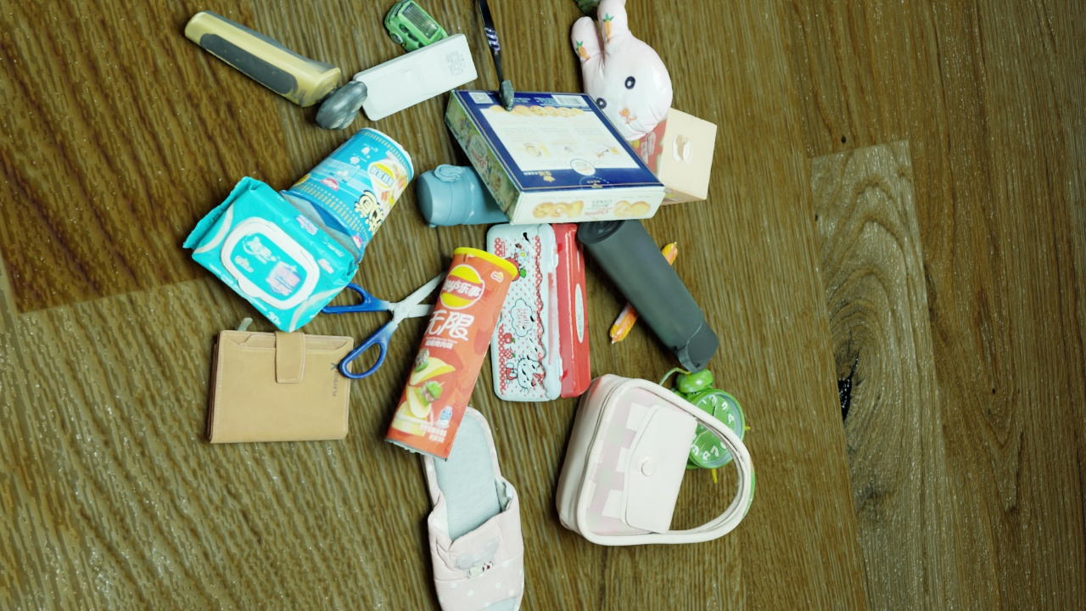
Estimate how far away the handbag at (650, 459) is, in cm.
92.7
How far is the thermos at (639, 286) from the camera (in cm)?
92.2
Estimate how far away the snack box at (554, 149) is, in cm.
83.3
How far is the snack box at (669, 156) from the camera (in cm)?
95.1
